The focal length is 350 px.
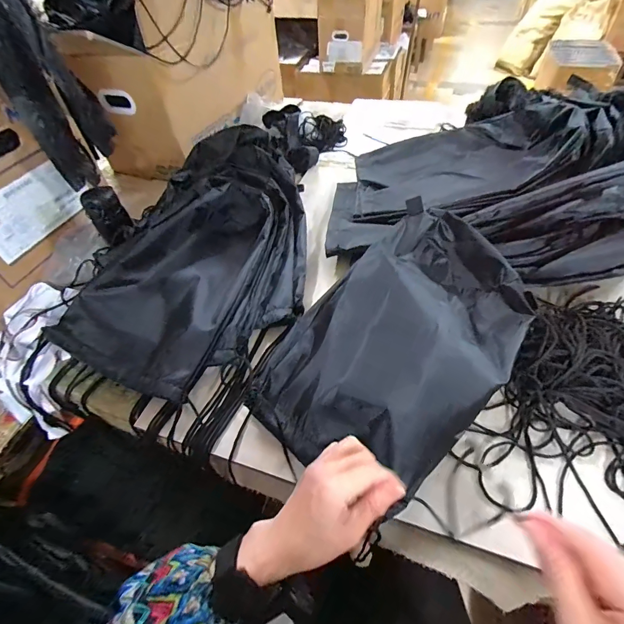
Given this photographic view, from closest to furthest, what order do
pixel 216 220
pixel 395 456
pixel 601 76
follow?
pixel 395 456, pixel 216 220, pixel 601 76

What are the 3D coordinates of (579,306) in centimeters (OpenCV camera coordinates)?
(41.0, -0.9, 54.0)

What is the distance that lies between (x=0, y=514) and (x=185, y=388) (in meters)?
0.698

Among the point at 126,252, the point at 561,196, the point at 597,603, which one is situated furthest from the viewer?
the point at 126,252

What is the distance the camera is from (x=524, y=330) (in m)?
0.466

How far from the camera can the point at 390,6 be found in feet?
7.189

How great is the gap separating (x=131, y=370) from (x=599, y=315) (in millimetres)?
693

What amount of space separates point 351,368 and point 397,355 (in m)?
0.059

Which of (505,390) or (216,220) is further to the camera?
(216,220)

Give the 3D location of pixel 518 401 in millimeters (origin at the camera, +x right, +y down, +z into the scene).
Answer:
(272, 117, 464)

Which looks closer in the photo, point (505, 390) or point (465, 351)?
point (465, 351)

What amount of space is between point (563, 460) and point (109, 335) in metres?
0.654

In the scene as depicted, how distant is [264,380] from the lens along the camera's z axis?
0.466m

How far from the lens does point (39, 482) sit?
86.2 cm

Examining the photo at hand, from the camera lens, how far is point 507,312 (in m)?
0.498

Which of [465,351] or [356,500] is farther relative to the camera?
[465,351]

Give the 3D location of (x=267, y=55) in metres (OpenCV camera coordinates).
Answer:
(-0.133, -0.759, 1.041)

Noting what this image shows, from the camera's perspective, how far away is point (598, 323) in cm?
50.1

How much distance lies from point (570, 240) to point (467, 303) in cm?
17.8

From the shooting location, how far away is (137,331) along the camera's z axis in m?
0.562

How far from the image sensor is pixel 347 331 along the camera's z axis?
453 mm

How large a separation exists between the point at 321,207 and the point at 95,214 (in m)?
0.459

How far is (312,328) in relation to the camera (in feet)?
1.641
